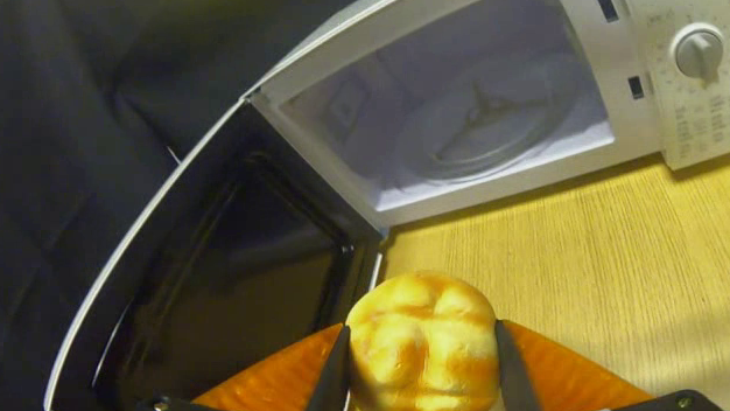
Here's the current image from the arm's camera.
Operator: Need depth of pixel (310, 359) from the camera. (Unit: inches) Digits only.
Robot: 4.7
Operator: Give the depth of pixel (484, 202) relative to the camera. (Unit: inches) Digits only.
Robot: 14.9
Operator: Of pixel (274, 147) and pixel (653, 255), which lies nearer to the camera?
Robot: pixel (653, 255)
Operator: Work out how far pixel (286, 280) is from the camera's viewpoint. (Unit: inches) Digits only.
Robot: 12.1
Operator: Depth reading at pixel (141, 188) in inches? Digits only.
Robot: 35.1
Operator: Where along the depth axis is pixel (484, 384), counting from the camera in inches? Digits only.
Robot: 4.4
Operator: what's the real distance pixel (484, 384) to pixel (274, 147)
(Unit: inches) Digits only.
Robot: 11.6
